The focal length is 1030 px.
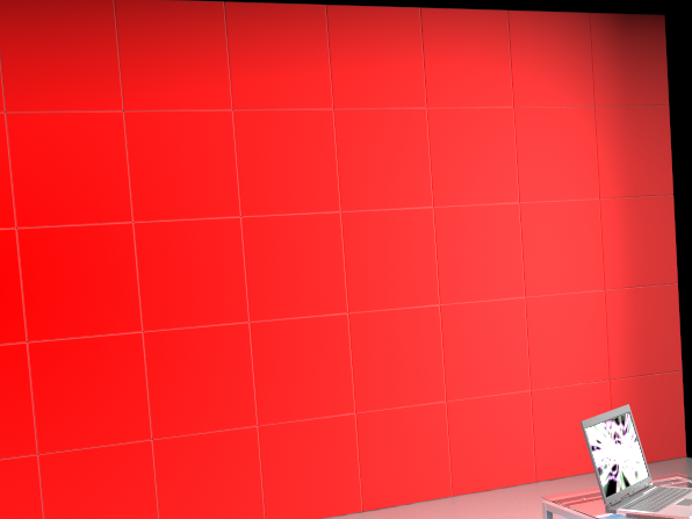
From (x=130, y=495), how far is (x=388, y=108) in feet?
7.34

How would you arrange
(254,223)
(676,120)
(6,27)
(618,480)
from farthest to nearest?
(676,120), (254,223), (6,27), (618,480)

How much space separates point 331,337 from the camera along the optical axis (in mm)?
5055

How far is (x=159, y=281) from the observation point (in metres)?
4.78

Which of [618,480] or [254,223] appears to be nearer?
[618,480]

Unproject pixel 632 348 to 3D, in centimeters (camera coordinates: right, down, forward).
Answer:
(160, 50, 565)

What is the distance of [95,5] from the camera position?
4.72 meters

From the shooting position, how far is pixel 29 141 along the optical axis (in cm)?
461

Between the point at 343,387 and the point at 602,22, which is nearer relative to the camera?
the point at 343,387

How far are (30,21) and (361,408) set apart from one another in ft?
7.64

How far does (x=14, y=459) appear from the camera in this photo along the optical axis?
4.55m

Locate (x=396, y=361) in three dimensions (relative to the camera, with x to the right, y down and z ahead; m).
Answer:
(0.25, 0.52, 5.17)

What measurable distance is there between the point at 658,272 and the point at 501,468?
4.74ft

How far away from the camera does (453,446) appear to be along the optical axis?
5266 mm

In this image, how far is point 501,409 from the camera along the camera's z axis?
536cm

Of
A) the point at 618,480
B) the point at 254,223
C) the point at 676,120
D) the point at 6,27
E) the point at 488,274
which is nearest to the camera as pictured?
the point at 618,480

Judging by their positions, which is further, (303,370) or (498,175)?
(498,175)

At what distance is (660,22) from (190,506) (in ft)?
11.9

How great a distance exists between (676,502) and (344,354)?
7.48 feet

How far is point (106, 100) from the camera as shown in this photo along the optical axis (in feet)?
15.5

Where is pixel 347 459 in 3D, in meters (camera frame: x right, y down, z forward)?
(0.01, 0.99, 5.07)

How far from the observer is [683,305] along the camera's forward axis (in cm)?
572

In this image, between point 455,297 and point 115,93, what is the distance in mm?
1930
